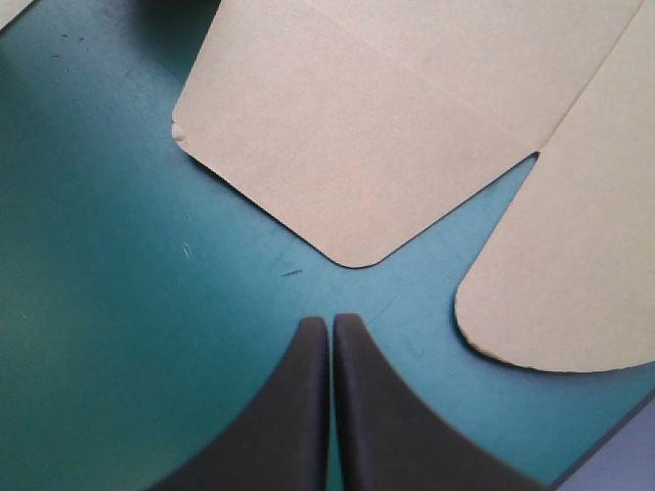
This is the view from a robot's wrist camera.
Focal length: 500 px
(1) Find the distance between point (x=482, y=196) and the camera. No need to be exact. Use a full sentence.
Solution: The z-distance from the camera to point (x=482, y=196) is 24 cm.
(2) Of point (x=365, y=29) and point (x=94, y=400), which has the smaller depth? Use a full sentence.
Solution: In the comparison between point (x=365, y=29) and point (x=94, y=400), the closer to the camera is point (x=94, y=400).
(3) Tell me: point (x=82, y=283) or point (x=195, y=28), which is nearer the camera? Use a full sentence.
Solution: In this photo, of point (x=82, y=283) and point (x=195, y=28), the one closer to the camera is point (x=82, y=283).
(4) Does the box at (x=352, y=153) lie beyond 20 cm of the camera?
Solution: Yes.
